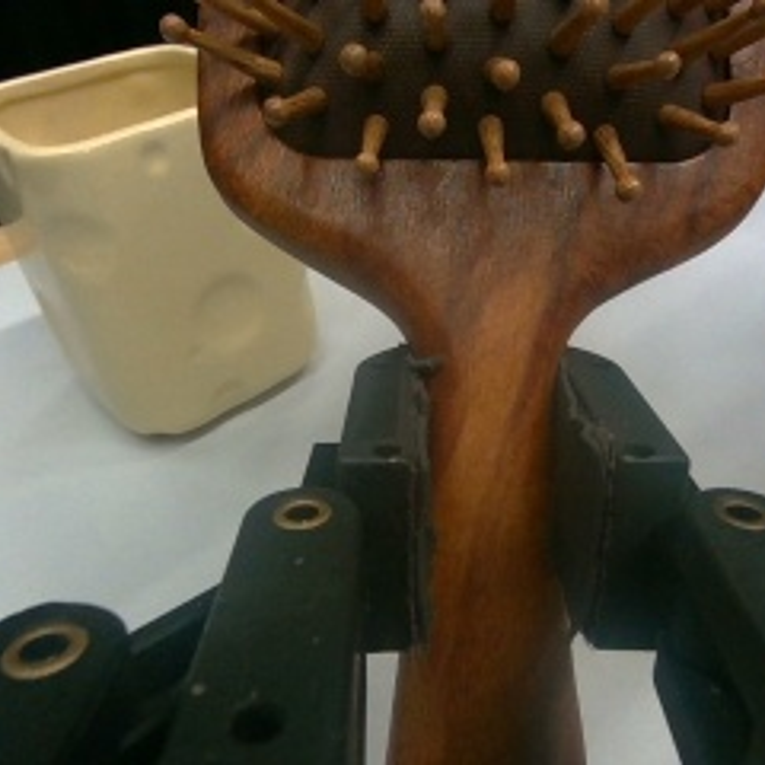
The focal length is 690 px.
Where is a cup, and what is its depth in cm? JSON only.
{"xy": [176, 304], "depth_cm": 21.8}
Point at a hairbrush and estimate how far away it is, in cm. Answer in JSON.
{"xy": [489, 151], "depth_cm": 8.0}
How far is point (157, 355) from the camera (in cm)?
22.4
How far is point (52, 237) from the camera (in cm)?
19.6
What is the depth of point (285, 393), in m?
0.273
